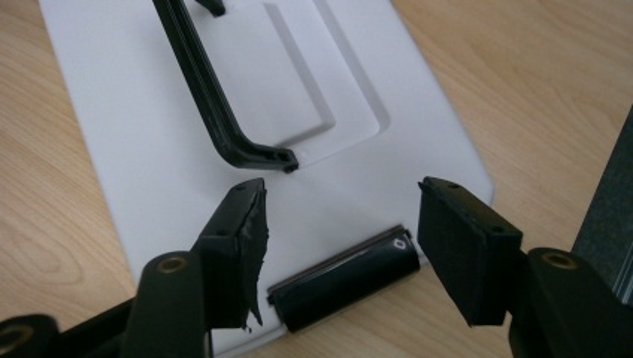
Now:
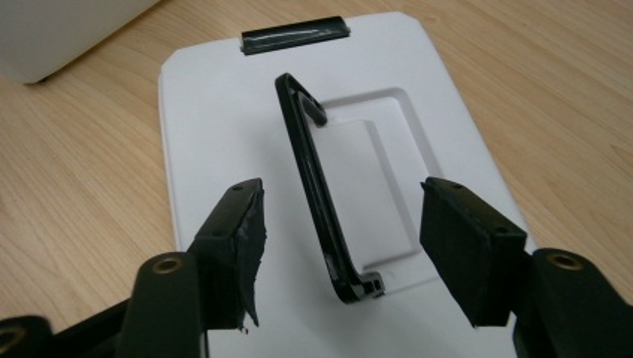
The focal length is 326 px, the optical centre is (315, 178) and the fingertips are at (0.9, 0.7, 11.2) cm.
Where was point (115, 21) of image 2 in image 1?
out of view
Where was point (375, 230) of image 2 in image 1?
[283, 110]
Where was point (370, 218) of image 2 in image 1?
[278, 99]
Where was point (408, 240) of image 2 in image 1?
[318, 116]
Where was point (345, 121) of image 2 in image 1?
[244, 6]
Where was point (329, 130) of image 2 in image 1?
[228, 17]
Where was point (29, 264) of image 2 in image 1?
out of view
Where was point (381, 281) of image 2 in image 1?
[293, 156]
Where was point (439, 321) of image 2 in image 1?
[354, 186]
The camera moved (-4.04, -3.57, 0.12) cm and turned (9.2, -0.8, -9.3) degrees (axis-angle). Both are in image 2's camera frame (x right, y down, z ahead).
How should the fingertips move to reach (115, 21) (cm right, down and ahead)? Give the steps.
Match in image 1: out of view, so can't triangulate
Depth ≈ 21.8 cm
Right of the camera ≈ -13.6 cm
Down from the camera ≈ -10.7 cm
Offset = (right, down, depth) − fingertips = (-13.6, -10.7, 21.8) − (0.9, 0.7, 11.2) = (-14.5, -11.4, 10.6) cm
Would closing now pinch that exact spot? no
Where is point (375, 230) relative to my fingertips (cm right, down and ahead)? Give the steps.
Match in image 1: (283, 110)
Lens distortion: small
Corrected for the turn = (283, 110) rotated by (-9.2, 0.8, 9.3) degrees = (295, 159)
Disparity in x = 295 − 375 = -80 px
Pixels from centre = 295 − 315 = -20 px
Depth = (focal length × move right − pixels from centre × move ahead) ÷ disparity = (326 × (-4.04) − (-20) × 0.12) ÷ (-80) = (-1317.04 − (-2.4)) ÷ (-80) = -1314.64 ÷ (-80) = 16.4 cm
Right of the camera = (x − centre x) × depth ÷ focal length = (375 − 315) × 16.4 ÷ 326 = 3.0 cm
Down from the camera = (y − centre y) × depth ÷ focal length = (230 − 178) × 16.4 ÷ 326 = 2.6 cm
Offset = (right, down, depth) − fingertips = (3.0, 2.6, 16.4) − (0.9, 0.7, 11.2) = (2.1, 1.9, 5.2) cm
Would closing now pinch that exact spot? no
